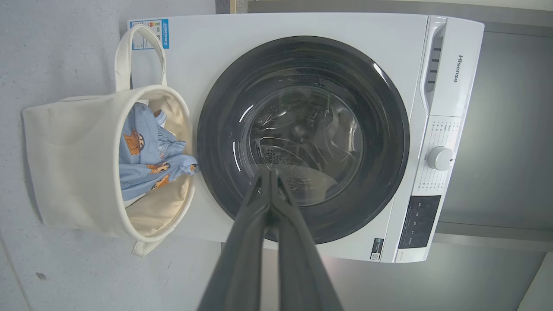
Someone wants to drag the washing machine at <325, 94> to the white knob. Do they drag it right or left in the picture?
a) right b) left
a)
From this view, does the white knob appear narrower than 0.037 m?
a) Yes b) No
b)
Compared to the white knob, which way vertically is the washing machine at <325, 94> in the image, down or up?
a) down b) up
b)
